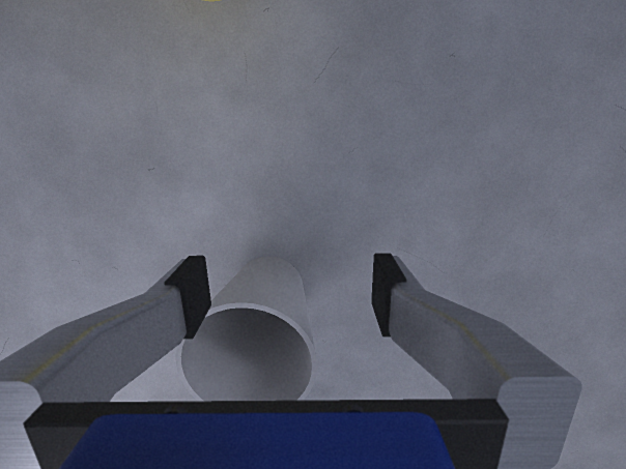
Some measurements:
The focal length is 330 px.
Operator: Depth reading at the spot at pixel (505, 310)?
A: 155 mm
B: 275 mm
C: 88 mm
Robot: B
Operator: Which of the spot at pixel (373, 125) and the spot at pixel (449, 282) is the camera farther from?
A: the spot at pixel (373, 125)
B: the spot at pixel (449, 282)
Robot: B
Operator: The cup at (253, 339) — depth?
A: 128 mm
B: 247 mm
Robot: B
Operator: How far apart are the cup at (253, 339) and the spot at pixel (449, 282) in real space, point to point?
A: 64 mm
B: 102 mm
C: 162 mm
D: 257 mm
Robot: C
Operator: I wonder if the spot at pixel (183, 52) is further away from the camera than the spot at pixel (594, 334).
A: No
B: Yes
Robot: A
